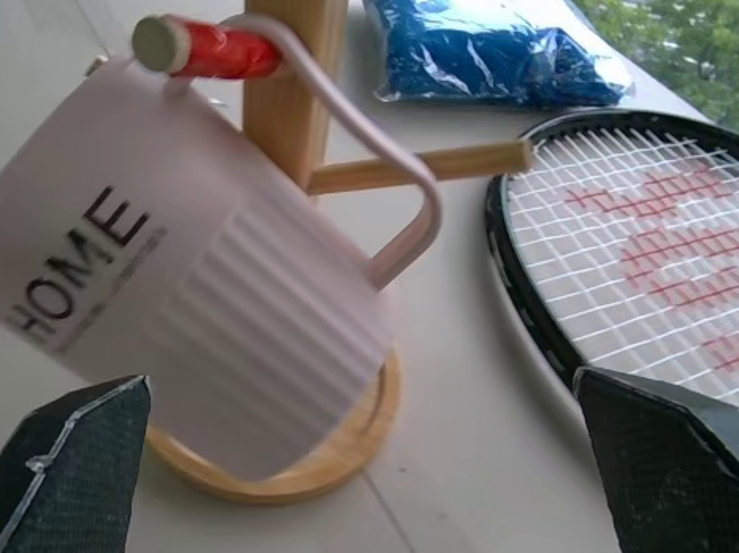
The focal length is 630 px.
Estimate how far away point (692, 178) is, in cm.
36.2
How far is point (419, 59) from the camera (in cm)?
36.9
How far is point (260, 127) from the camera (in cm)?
16.5
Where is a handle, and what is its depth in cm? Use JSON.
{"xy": [409, 244], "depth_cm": 17.3}
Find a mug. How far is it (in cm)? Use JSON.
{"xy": [141, 241], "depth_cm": 14.3}
